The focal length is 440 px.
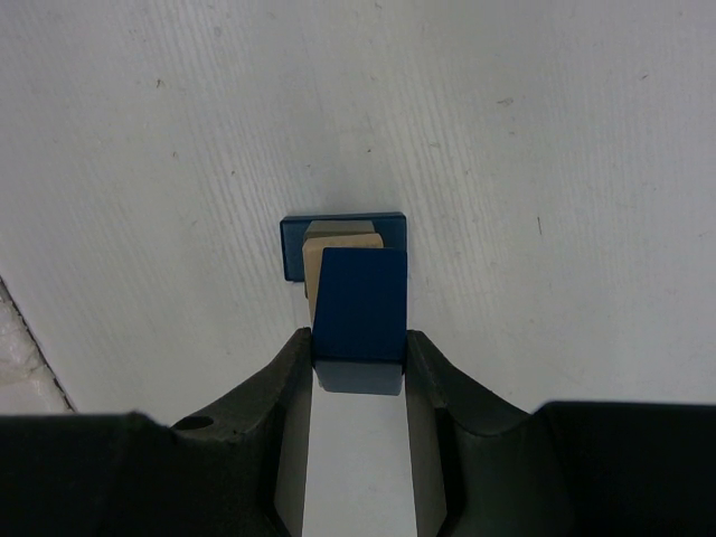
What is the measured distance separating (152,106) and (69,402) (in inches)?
6.54

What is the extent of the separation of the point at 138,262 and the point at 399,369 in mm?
154

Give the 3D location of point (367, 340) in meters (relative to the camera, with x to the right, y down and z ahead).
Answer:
(0.000, 0.020, 0.136)

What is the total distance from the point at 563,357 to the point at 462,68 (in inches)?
6.24

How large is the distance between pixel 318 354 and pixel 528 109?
5.99 inches

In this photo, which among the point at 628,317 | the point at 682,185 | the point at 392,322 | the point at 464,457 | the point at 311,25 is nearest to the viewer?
the point at 464,457

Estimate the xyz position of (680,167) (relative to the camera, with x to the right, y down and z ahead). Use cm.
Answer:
(15.2, -5.3, 21.1)

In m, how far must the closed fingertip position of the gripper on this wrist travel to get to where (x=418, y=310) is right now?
0.086

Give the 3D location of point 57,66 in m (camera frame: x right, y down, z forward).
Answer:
(-0.138, -0.093, 0.194)

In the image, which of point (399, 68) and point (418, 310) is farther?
point (418, 310)

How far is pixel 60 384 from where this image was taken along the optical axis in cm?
23.7

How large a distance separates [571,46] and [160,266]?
0.221 m

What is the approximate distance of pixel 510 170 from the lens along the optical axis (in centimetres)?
21.1

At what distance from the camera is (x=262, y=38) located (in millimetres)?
192

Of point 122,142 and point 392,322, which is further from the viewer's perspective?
point 122,142

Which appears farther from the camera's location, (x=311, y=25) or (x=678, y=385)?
(x=678, y=385)

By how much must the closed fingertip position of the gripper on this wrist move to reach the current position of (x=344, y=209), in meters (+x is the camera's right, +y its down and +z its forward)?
(-0.010, -0.050, 0.065)

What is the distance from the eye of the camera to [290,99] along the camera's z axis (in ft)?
0.655

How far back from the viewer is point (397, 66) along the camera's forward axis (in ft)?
0.646

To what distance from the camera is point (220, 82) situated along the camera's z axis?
0.646 feet

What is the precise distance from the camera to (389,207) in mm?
215

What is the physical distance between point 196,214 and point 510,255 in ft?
0.517

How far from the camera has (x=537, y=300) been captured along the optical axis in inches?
9.07

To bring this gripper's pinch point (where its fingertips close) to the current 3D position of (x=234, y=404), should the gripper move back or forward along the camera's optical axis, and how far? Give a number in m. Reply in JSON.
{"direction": "back", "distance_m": 0.067}

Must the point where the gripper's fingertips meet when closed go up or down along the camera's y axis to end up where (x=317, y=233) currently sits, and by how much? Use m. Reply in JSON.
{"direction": "up", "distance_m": 0.035}

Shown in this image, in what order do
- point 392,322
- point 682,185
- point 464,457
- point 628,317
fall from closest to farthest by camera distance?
1. point 464,457
2. point 392,322
3. point 682,185
4. point 628,317

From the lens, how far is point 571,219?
0.219 metres
